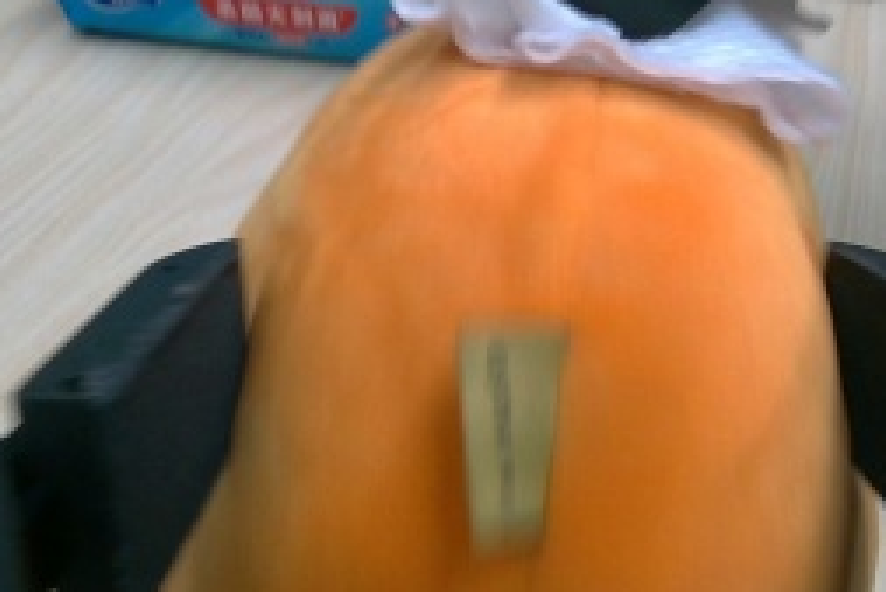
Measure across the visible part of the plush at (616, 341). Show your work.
Real size ≈ 6.4 cm
Endpoints: (250, 341), (831, 341)
Apparent size = 831 - 250 = 581 px
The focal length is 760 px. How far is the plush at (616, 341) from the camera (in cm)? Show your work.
Distance = focal length · real size / apparent size = 760 · 6.4 / 581 = 8.4 cm
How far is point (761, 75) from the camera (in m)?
0.096
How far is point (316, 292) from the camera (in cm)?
8.1
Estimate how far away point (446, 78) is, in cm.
9.8
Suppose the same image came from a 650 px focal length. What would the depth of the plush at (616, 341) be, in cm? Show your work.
Distance = focal length · real size / apparent size = 650 · 6.4 / 581 = 7.2 cm
